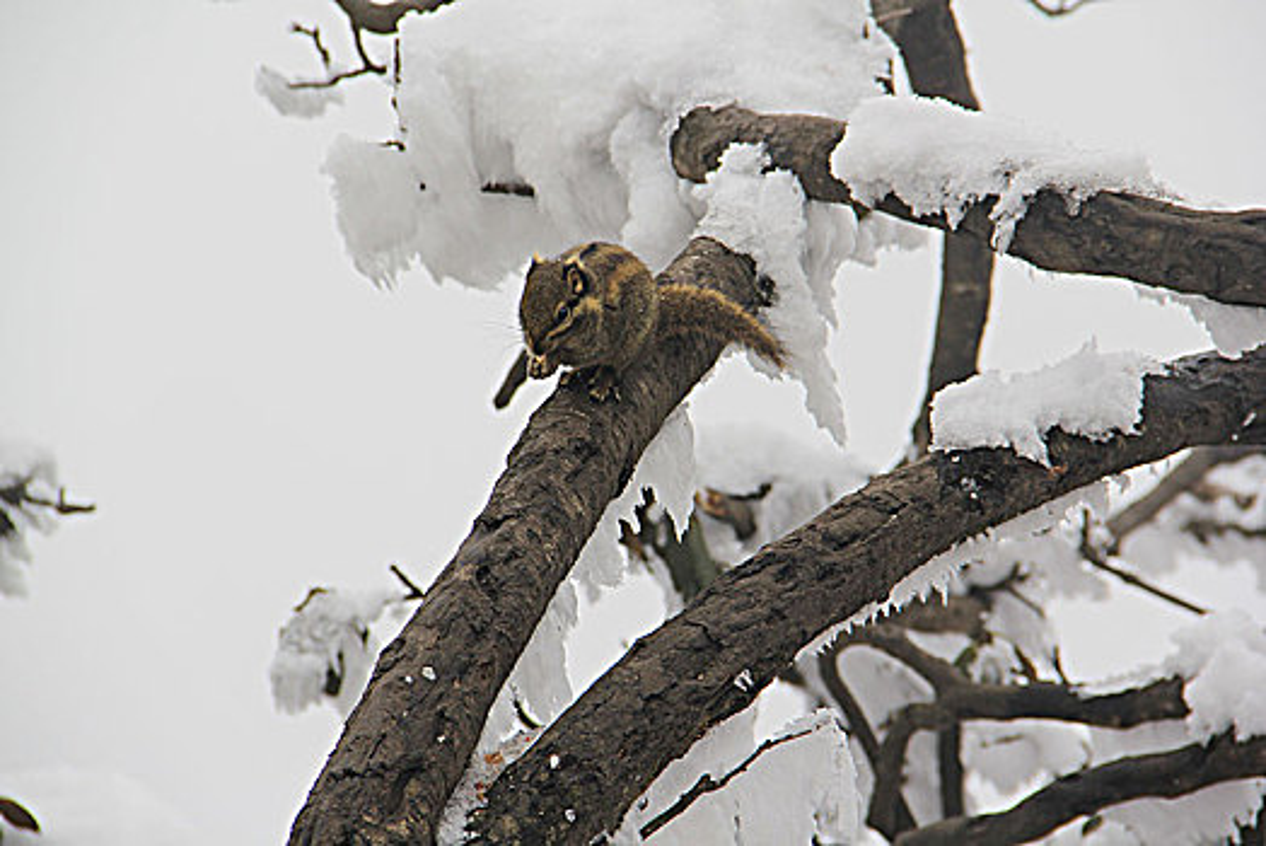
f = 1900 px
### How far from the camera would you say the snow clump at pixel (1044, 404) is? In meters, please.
approx. 1.132 m

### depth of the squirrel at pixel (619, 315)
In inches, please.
approx. 45.0 in

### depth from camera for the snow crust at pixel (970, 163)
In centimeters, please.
approx. 116.9 cm

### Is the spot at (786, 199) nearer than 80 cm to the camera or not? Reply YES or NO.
NO

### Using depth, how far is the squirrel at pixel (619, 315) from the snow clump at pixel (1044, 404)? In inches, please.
approx. 10.2 in

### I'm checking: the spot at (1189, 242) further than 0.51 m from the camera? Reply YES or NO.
YES

